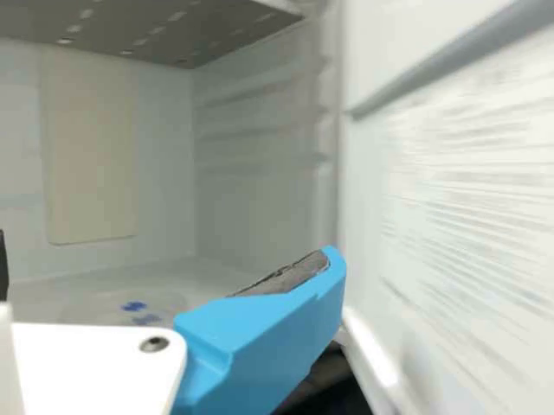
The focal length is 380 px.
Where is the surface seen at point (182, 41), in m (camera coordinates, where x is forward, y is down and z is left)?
(0.432, -0.188, 0.111)

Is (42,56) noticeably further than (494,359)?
Yes

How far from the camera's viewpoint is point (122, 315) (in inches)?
14.25

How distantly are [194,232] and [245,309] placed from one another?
503mm

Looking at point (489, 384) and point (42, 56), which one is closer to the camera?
point (489, 384)

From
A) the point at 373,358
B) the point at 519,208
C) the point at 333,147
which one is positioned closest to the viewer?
the point at 519,208

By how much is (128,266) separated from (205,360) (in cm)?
48.7

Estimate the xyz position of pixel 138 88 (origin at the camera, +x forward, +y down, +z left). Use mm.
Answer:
(506, -158, 188)

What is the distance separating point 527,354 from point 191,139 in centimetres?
50.6

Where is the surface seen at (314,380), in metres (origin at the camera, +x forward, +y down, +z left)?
(0.334, 0.153, -0.030)

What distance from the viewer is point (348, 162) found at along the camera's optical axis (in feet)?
1.066

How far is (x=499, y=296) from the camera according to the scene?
12.9 centimetres

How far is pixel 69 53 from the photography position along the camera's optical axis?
17.91 inches

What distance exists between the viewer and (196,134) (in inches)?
21.63

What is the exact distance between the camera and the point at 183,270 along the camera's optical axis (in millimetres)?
508

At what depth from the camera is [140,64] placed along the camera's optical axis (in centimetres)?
50.3

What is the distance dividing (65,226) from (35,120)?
0.130 meters

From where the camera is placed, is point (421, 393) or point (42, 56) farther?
point (42, 56)

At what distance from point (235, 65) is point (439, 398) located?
408 millimetres

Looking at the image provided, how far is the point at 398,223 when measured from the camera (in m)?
0.220

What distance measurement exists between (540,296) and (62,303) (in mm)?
414

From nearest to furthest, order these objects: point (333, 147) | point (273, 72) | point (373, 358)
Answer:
1. point (373, 358)
2. point (333, 147)
3. point (273, 72)

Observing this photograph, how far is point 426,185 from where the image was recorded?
185mm
